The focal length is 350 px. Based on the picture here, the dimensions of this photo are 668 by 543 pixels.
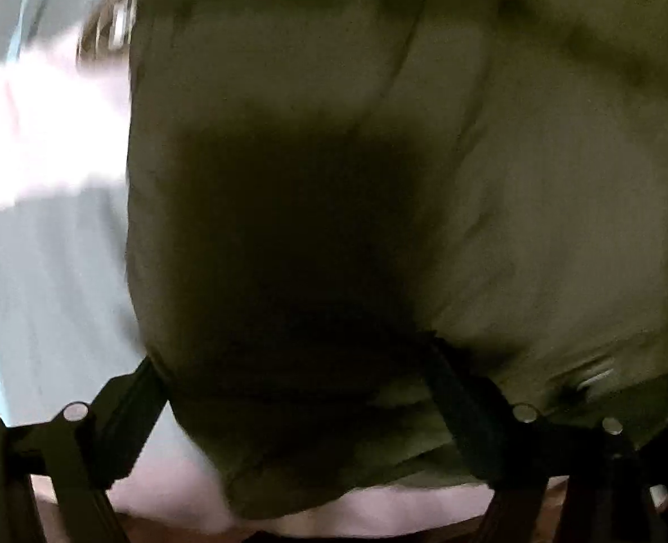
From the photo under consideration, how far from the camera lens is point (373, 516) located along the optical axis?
15.2cm

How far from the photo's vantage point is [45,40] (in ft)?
0.46

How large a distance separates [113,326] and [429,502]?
0.19m

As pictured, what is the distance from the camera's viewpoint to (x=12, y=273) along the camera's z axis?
141 millimetres

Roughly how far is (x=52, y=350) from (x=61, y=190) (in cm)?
9.1

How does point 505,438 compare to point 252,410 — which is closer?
point 505,438

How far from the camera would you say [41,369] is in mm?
142

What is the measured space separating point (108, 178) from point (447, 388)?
0.18 meters

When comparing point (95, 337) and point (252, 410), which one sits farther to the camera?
point (95, 337)

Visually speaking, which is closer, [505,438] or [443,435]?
[505,438]

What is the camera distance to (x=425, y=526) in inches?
6.06

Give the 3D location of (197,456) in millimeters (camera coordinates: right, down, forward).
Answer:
(-67, 96, 148)

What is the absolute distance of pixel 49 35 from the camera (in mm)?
140

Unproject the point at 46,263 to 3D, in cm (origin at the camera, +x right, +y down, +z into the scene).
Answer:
(-15.8, -0.2, 14.2)

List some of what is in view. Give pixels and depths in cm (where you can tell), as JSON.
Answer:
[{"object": "olive jacket", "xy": [496, 161]}, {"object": "striped bedsheet", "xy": [17, 240], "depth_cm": 14.1}]

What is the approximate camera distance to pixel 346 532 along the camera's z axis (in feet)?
0.50

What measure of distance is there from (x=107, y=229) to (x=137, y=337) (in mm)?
56

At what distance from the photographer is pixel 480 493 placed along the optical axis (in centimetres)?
15.5
